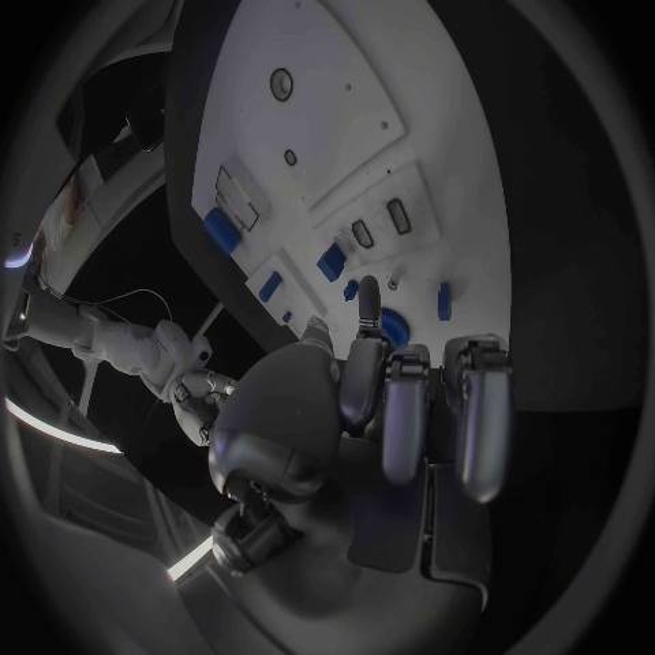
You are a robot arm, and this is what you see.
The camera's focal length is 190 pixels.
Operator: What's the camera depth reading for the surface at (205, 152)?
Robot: 17.2 cm
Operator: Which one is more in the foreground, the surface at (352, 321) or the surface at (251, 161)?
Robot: the surface at (251, 161)
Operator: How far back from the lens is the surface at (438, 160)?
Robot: 9.2 cm
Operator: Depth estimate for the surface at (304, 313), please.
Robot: 29.1 cm
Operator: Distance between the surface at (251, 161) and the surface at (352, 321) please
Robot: 20.7 cm
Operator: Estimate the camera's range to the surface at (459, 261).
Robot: 13.0 cm
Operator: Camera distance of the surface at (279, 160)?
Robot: 14.0 cm
